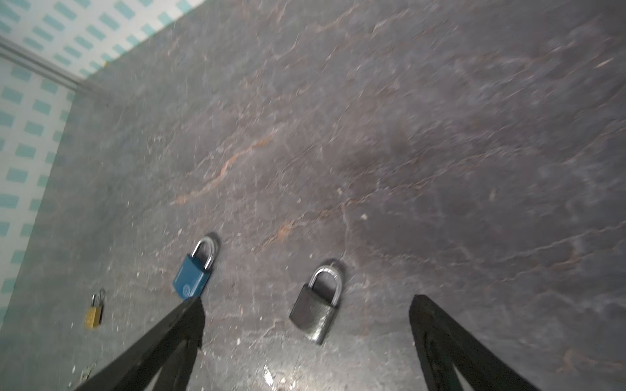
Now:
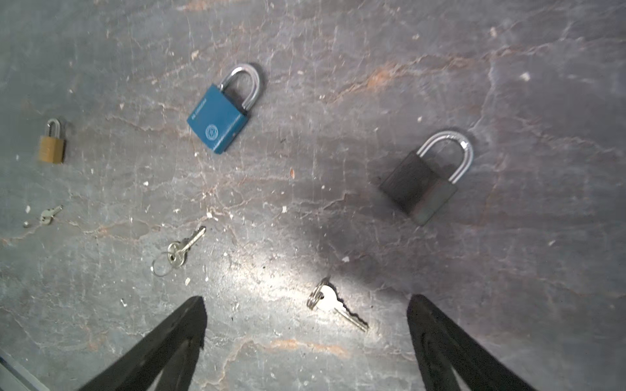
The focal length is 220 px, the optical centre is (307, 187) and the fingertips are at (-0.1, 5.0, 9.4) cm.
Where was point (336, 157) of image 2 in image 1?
[266, 292]
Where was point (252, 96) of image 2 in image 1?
[209, 258]
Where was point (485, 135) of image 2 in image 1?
[351, 261]
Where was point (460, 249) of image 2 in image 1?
[356, 358]
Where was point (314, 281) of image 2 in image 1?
out of view
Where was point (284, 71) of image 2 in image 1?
[230, 234]
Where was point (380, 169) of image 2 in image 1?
[294, 298]
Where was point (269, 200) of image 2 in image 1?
[228, 335]
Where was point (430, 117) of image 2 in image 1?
[316, 253]
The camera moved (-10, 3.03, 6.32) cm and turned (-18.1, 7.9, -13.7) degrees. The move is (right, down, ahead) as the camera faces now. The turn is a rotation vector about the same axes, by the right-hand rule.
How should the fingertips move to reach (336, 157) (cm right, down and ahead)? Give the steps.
In image 1: (266, 292)
Lens distortion: small
Corrected for the turn = (266, 292) rotated by (18.1, -7.9, 13.7) degrees = (224, 203)
Parallax in x = 224 − 336 = -112 px
Pixels from centre = 224 − 307 = -83 px
Depth = (focal length × move right − pixels from centre × move ahead) / parallax = (220 × (-10) − (-83) × 6.32) / (-112) = (-2200 − (-524.56)) / (-112) = -1675.44 / (-112) = 15.0 cm
Right of the camera = (x − centre x) × depth / focal length = (336 − 307) × 15.0 / 220 = 2.0 cm
Down from the camera = (y − centre y) × depth / focal length = (157 − 187) × 15.0 / 220 = -2.0 cm
Offset = (right, down, depth) − fingertips = (2.0, -2.0, 15.0) − (-0.1, 5.0, 9.4) = (2.1, -7.0, 5.6) cm
If I closed now, would that point be between the fingertips? no
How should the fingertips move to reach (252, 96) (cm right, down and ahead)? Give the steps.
In image 1: (209, 258)
Lens distortion: small
Corrected for the turn = (209, 258) rotated by (18.1, -7.9, 13.7) degrees = (168, 160)
Parallax in x = 168 − 252 = -84 px
Pixels from centre = 168 − 307 = -139 px
Depth = (focal length × move right − pixels from centre × move ahead) / parallax = (220 × (-10) − (-139) × 6.32) / (-84) = (-2200 − (-878.48)) / (-84) = -1321.52 / (-84) = 15.7 cm
Right of the camera ≈ -4.0 cm
Down from the camera ≈ -6.1 cm
Offset = (right, down, depth) − fingertips = (-4.0, -6.1, 15.7) − (-0.1, 5.0, 9.4) = (-3.9, -11.1, 6.3) cm
If I closed now, would that point be between the fingertips? no
